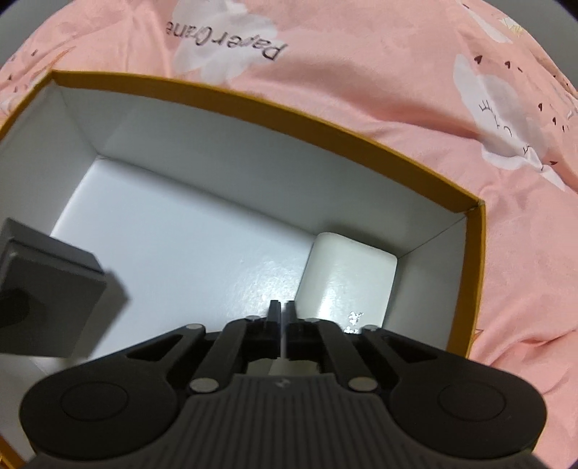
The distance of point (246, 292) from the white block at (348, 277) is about 0.063 metres.
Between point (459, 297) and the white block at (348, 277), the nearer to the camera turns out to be point (459, 297).
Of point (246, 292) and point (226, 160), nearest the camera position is point (226, 160).
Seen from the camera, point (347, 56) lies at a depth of 0.166 metres.
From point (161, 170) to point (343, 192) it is 0.126 metres.
